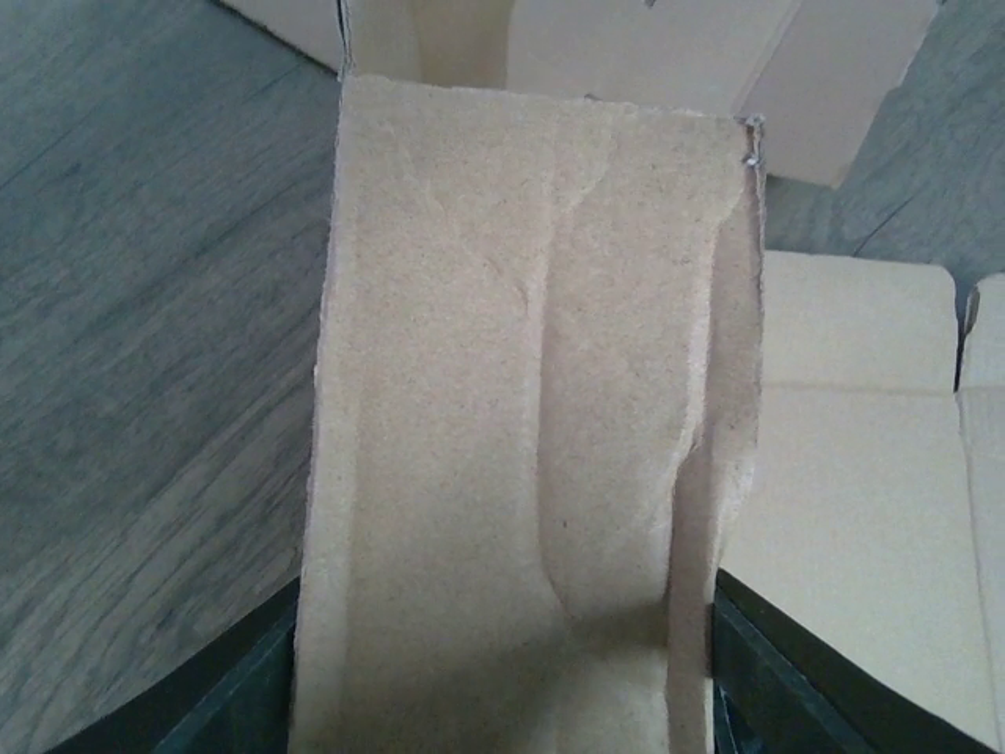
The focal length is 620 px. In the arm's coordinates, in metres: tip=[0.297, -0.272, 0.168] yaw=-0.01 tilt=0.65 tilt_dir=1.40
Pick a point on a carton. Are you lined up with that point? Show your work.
Carton: pixel (539, 352)
Going straight down, the gripper lands at: (512, 606)
Offset right in the picture ≈ 0.001 m
Offset up in the picture ≈ 0.034 m
Picture right, in the arm's axes = (cos(yaw), sin(yaw)) = (cos(-0.01), sin(-0.01)) = (1.000, -0.010)
Picture up, in the arm's axes = (-sin(yaw), cos(yaw)) = (0.010, 1.000)
Move = offset right * picture right + offset up * picture up = 0.001 * (1.000, -0.010) + 0.034 * (0.010, 1.000) = (0.001, 0.034) m
New position = tip + move = (0.297, -0.272) + (0.001, 0.034) = (0.298, -0.238) m
Length of the move = sqrt(0.001^2 + 0.034^2) = 0.034 m
Lined up (within 0.02 m)? 0.034 >= 0.02, so no
